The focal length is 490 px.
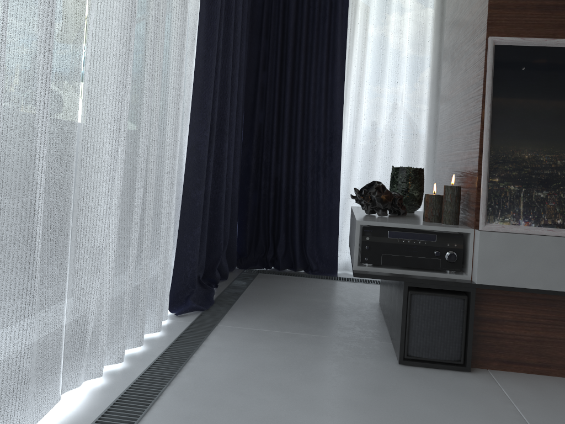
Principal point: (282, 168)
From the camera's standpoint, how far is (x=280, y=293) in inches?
105

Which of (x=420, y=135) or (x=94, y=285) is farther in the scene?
(x=420, y=135)

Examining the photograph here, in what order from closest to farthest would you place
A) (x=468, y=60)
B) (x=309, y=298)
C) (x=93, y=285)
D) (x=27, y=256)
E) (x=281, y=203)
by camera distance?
(x=27, y=256) → (x=93, y=285) → (x=468, y=60) → (x=309, y=298) → (x=281, y=203)

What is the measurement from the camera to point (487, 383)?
5.39 feet

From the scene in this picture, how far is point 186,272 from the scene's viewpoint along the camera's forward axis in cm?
227

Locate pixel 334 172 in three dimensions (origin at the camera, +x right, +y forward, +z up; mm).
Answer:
(344, 3252, -27)

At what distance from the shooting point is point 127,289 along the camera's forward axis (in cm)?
160

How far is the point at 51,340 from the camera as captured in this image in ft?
3.99

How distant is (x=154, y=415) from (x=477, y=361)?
116 cm

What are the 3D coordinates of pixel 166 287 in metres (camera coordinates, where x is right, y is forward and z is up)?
(-0.49, 2.05, -0.50)

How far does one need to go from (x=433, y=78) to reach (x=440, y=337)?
6.59ft

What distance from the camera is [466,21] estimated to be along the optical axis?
2.10m

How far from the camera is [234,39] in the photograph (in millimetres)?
2774

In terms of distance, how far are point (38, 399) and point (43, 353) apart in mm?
109

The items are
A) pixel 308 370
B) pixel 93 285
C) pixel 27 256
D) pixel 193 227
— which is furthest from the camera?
pixel 193 227

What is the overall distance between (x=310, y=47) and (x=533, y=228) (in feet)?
6.65

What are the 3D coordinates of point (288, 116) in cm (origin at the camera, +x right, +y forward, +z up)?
(4, 325, 35)

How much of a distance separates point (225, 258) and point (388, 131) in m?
1.38

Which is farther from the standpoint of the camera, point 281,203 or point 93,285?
point 281,203

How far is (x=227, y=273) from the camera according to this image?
2871 millimetres

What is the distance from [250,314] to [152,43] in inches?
50.4

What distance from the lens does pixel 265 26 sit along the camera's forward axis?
3300 mm

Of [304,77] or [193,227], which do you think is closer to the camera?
[193,227]
